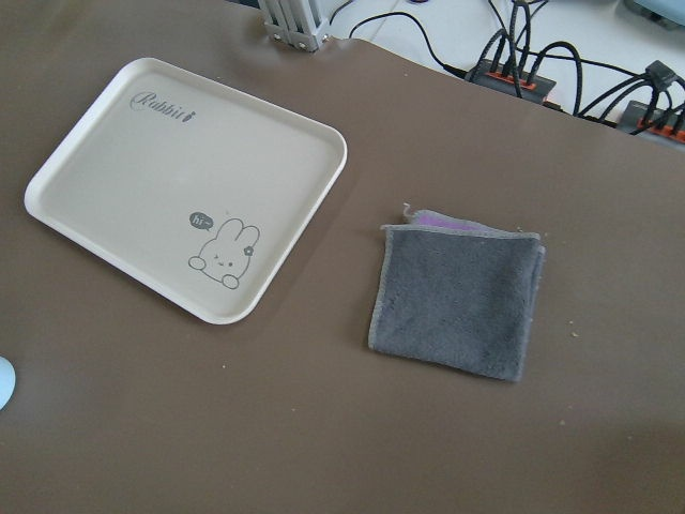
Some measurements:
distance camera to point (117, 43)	23.9 in.
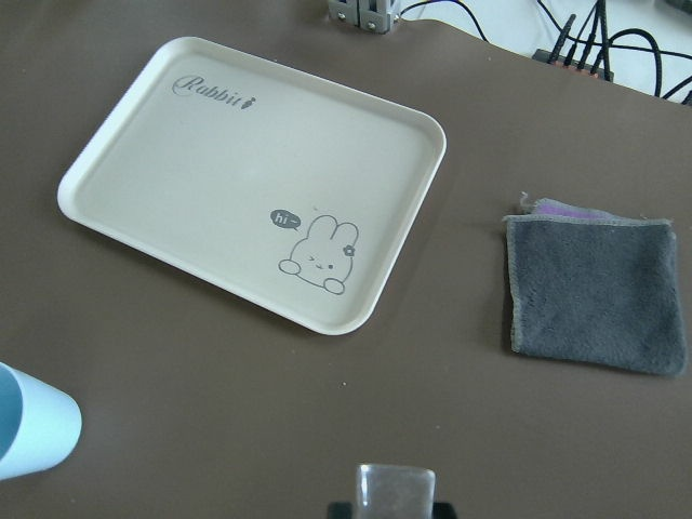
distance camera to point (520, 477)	13.7 in.
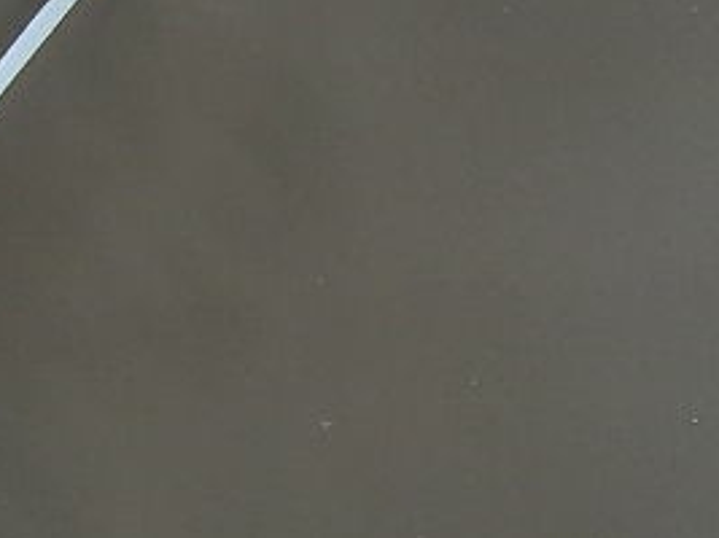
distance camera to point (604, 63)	17.4 in.
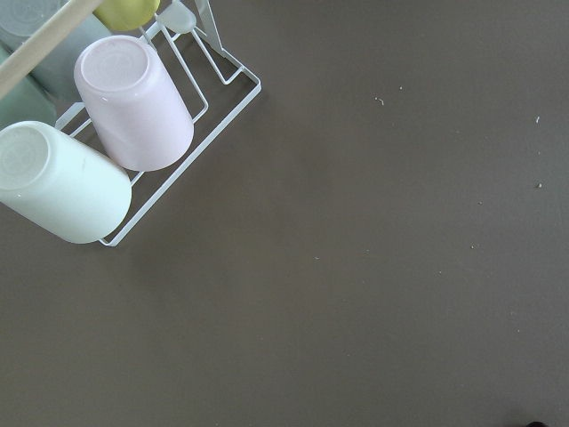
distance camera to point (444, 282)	16.0 in.
